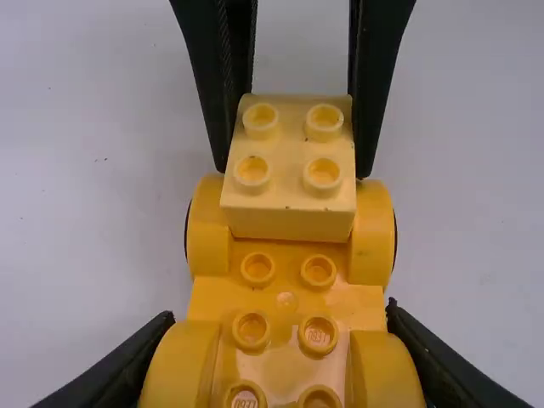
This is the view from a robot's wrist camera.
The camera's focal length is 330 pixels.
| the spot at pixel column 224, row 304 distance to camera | 3.5 inches. |
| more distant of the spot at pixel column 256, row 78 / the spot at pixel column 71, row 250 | The spot at pixel column 256, row 78. |
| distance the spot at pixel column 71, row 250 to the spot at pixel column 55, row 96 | 3.7 inches. |
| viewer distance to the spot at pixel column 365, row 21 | 2.8 inches. |
